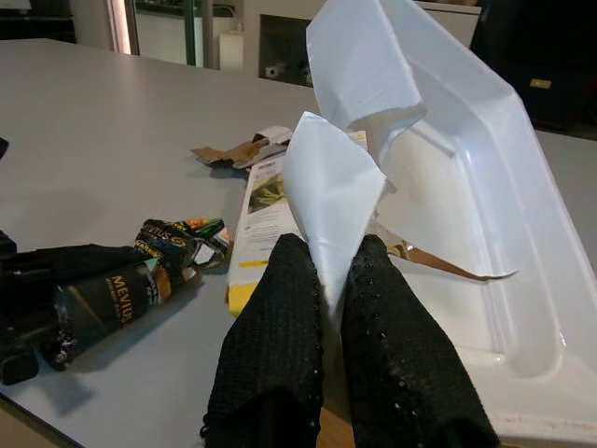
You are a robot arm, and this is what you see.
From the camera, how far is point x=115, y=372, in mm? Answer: approximately 181 millimeters
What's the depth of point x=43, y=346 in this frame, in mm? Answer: approximately 175 millimeters
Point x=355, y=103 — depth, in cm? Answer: approximately 10.3 centimeters
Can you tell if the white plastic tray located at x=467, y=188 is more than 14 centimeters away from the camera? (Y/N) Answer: Y
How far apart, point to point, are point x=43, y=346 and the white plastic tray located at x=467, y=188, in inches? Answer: approximately 8.6 inches
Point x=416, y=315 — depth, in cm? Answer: approximately 6.4 centimeters
